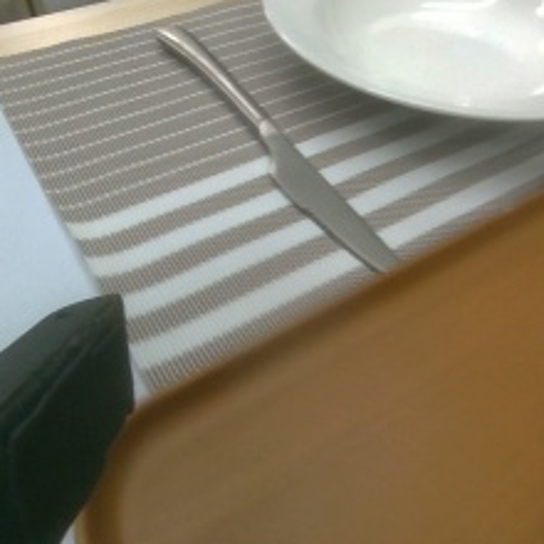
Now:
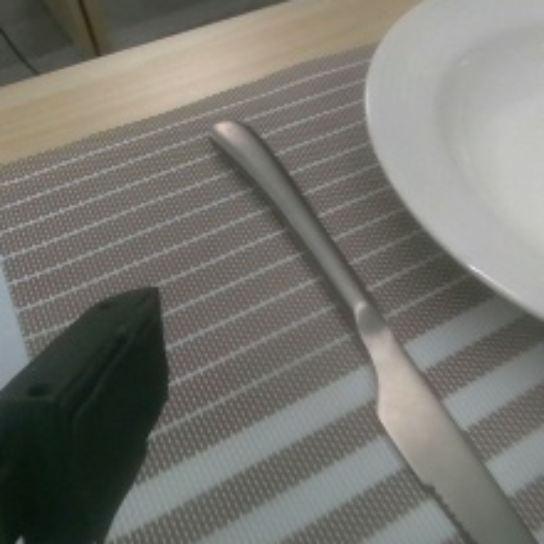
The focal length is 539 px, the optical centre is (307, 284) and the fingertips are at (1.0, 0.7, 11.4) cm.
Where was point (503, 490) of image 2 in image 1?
[358, 213]
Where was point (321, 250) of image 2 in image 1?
[238, 97]
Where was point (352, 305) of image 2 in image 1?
[258, 125]
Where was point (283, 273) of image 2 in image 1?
[209, 111]
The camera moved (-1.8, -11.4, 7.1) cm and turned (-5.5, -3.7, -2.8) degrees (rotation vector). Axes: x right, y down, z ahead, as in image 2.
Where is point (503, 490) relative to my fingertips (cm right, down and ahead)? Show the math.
Same point in image 1: (358, 213)
Lens distortion: small
Without the rotation = (358, 213) rotated by (5.5, 3.7, 2.8) degrees = (399, 162)
Shift in y = 162 − 490 = -328 px
Pixels from centre = 162 − 284 = -122 px
Depth = (focal length × move down − pixels from centre × move ahead) / shift = (539 × (-11.4) − (-122) × 7.1) / (-328) = (-6144.6 − (-866.2)) / (-328) = -5278.4 / (-328) = 16.1 cm
Right of the camera = (x − centre x) × depth / focal length = (503 − 307) × 16.1 / 539 = 5.9 cm
Down from the camera = (y − centre y) × depth / focal length = (490 − 284) × 16.1 / 539 = 6.2 cm
From the fingertips = (right, down, depth) − fingertips = (5.9, 6.2, 16.1) − (1.0, 0.7, 11.4) = (4.9, 5.5, 4.7) cm
Would the fingertips close on that exact spot? no
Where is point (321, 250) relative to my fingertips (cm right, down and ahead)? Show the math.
Same point in image 1: (238, 97)
Lens distortion: small
Without the rotation = (238, 97) rotated by (5.5, 3.7, 2.8) degrees = (282, 36)
Shift in y = 36 − 250 = -214 px
Pixels from centre = 36 − 284 = -248 px
Depth = (focal length × move down − pixels from centre × move ahead) / shift = (539 × (-11.4) − (-248) × 7.1) / (-214) = (-6144.6 − (-1760.8)) / (-214) = -4383.8 / (-214) = 20.5 cm
Right of the camera = (x − centre x) × depth / focal length = (321 − 307) × 20.5 / 539 = 0.5 cm
Down from the camera = (y − centre y) × depth / focal length = (250 − 284) × 20.5 / 539 = -1.3 cm
From the fingertips = (right, down, depth) − fingertips = (0.5, -1.3, 20.5) − (1.0, 0.7, 11.4) = (-0.5, -2.0, 9.1) cm
Would the fingertips close on that exact spot? no
